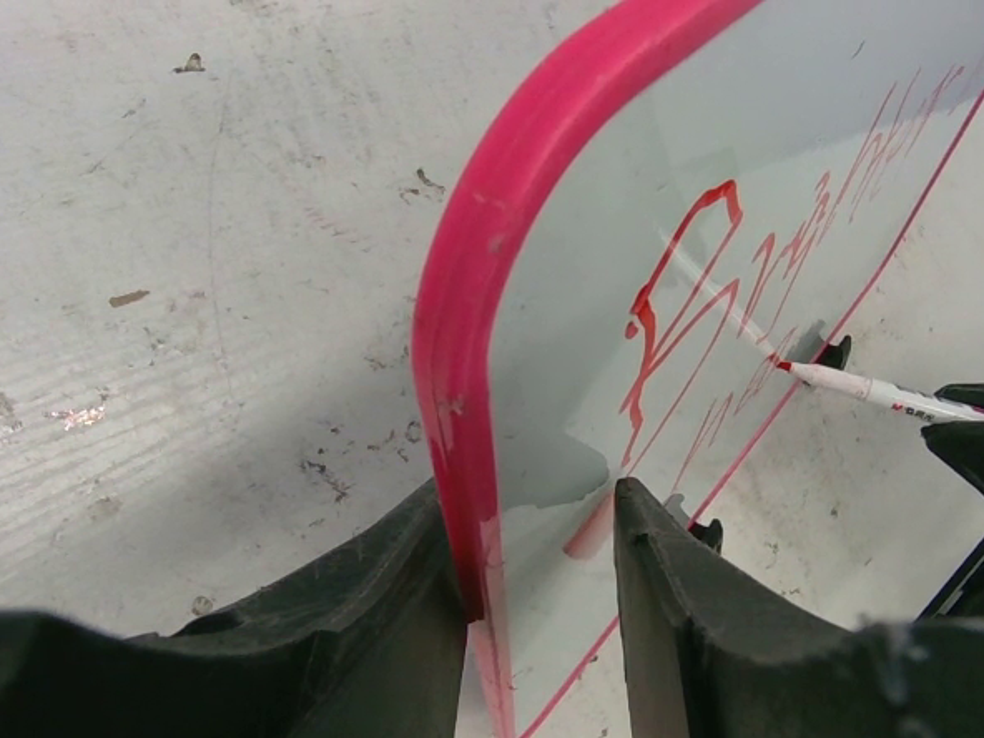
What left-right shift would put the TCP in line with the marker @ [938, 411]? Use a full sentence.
Centering the tool tip on the marker @ [938, 411] calls for a sideways translation of 5.3 inches to the right.
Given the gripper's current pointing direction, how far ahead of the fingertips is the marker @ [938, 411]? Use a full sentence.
The remaining forward travel before the fingers are even with the marker @ [938, 411] is 3.1 inches.
